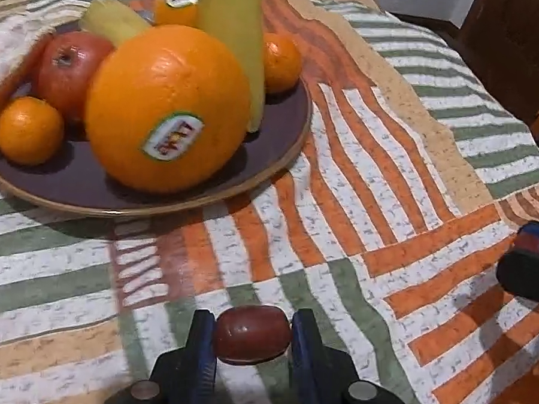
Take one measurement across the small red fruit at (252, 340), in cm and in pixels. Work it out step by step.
True span ≈ 2.1 cm
Edges: (252, 304), (252, 365)
Span in the image = 365 - 304 = 61 px
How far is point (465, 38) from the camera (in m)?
1.68
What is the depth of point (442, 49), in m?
0.31
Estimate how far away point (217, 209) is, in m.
0.16
